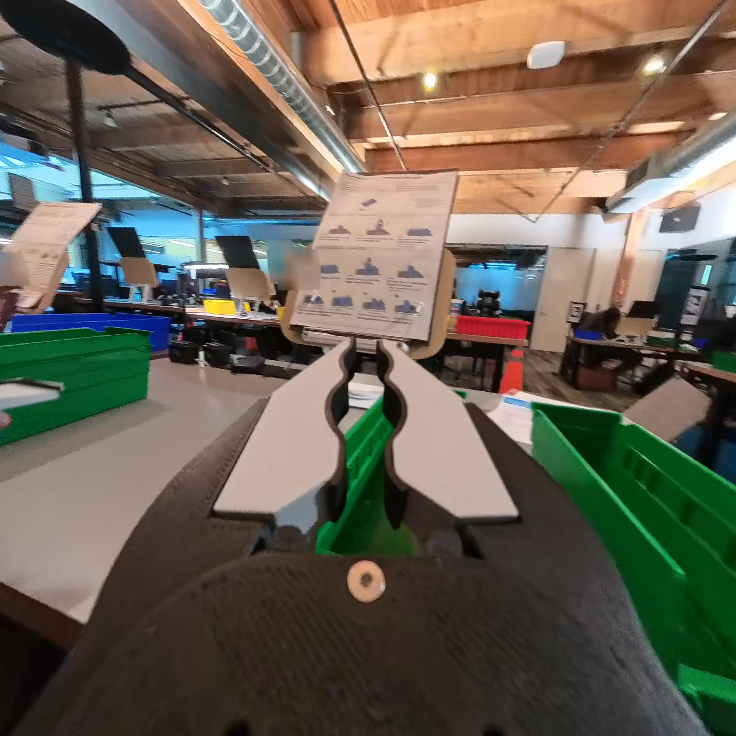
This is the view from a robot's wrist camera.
Question: I'd like the distance from the camera to the spot at 238,76.
A. 171 centimeters
B. 298 centimeters
Answer: B

Question: Determine the additional camera distance of the spot at 596,135 over the spot at 333,540.
A. 50 centimeters
B. 420 centimeters
C. 206 centimeters
D. 102 centimeters
Answer: B

Question: How far do you reckon the spot at 333,540 is from the spot at 238,76?
A. 230 centimeters
B. 769 centimeters
C. 421 centimeters
D. 1408 centimeters
Answer: C

Question: If you stretched a string from the spot at 242,687 straight to the spot at 287,137, how long would it be?
A. 294 centimeters
B. 492 centimeters
Answer: B

Question: Is the separation between the spot at 616,55 and the camera under 130 centimeters?
A. No
B. Yes
Answer: A

